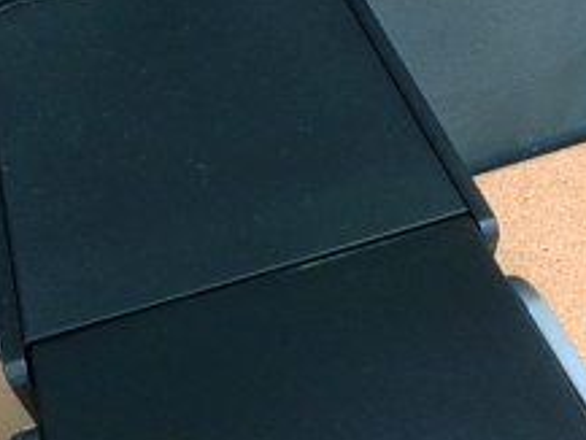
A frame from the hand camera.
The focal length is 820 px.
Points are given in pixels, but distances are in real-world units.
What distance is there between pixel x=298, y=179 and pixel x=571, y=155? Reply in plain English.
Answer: Straight line: 45.2cm.
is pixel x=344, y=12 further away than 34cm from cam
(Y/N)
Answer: N
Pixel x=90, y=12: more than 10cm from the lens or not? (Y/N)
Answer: Y
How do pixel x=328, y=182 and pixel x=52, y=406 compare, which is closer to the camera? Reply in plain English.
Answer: That's pixel x=52, y=406.
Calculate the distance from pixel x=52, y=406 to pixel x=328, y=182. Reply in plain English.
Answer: Around 8.5cm.
